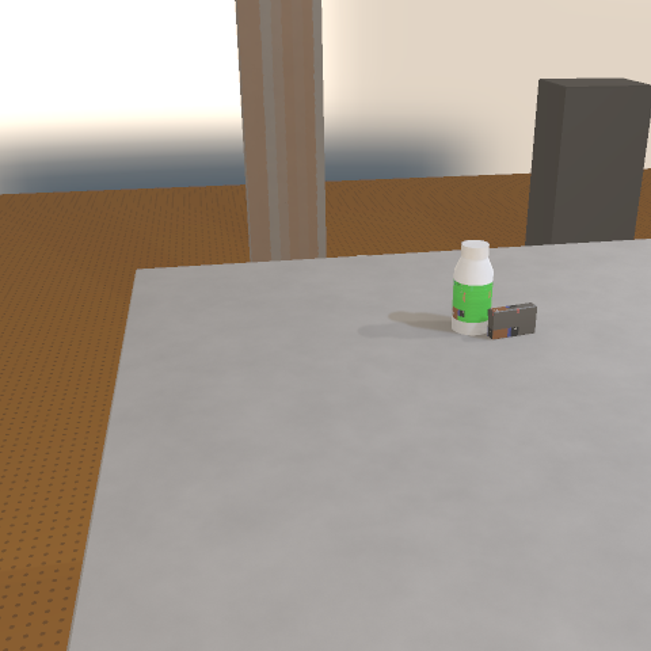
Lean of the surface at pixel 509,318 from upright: 1°
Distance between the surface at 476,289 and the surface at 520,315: 0.06 m
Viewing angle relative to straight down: 67°
